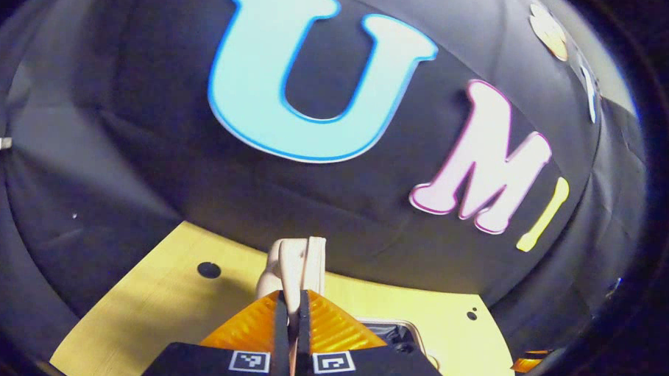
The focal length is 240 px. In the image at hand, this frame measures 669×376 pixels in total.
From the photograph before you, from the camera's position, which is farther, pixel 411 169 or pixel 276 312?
pixel 411 169

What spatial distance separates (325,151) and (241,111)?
0.158 metres

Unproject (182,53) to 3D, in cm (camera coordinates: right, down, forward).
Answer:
(-24.0, -25.8, 26.8)

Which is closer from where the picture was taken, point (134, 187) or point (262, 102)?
point (262, 102)

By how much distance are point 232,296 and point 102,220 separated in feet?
1.343

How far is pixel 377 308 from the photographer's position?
55.7 cm

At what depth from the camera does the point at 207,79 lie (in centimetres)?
30.2

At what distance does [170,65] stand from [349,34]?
12.09 inches

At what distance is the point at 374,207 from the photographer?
47.2cm

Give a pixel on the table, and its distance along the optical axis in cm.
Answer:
(154, 297), 31.1 cm

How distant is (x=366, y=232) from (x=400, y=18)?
49.3cm

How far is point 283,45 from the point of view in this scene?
0.290 meters

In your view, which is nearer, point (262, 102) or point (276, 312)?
point (276, 312)

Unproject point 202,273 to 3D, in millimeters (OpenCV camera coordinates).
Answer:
(-290, 224, 438)

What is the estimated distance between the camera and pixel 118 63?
24.3 cm

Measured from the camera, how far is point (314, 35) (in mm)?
290

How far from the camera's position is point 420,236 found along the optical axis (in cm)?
53.1

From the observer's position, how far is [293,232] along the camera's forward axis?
51.2cm
